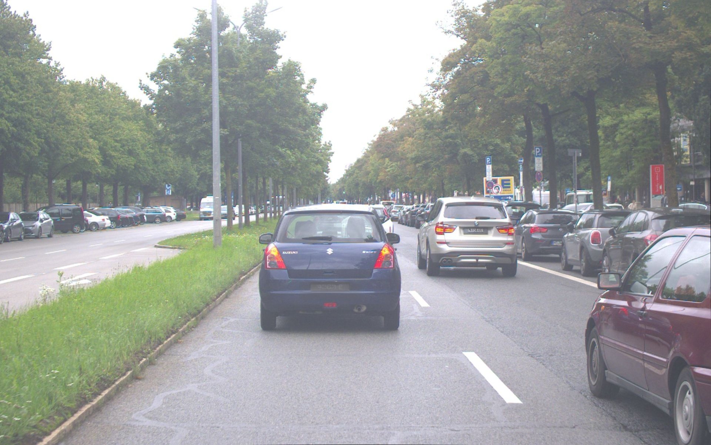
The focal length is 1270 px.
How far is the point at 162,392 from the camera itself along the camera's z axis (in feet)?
33.4

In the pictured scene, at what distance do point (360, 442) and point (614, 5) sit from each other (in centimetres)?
2652

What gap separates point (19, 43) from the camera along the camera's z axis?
7160 cm

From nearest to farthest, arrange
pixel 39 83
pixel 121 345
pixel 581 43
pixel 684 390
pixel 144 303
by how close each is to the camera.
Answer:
pixel 684 390 → pixel 121 345 → pixel 144 303 → pixel 581 43 → pixel 39 83

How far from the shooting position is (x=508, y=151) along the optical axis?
7114cm

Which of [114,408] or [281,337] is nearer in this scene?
[114,408]

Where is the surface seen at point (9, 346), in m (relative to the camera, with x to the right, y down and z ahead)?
(-2.53, 0.94, 9.34)

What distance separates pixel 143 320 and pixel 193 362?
642 millimetres

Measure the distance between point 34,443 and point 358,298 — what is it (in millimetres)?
6938

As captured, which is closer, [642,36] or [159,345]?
[159,345]

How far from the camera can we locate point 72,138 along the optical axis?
70.5 metres

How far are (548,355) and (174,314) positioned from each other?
4015 mm

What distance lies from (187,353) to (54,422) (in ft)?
16.0

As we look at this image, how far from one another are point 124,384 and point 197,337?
438cm

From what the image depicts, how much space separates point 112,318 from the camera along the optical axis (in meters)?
11.9

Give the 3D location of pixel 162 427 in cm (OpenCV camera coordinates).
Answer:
(-129, 140, 856)

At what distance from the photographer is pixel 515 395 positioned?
33.1ft

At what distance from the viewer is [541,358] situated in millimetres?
12595

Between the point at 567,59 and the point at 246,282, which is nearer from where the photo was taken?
the point at 246,282

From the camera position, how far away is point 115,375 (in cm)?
988

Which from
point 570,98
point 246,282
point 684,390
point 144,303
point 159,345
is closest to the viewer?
point 684,390

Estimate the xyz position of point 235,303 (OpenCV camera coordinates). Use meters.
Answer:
(-1.77, 1.27, 19.10)

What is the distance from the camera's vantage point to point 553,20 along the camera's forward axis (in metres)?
36.7
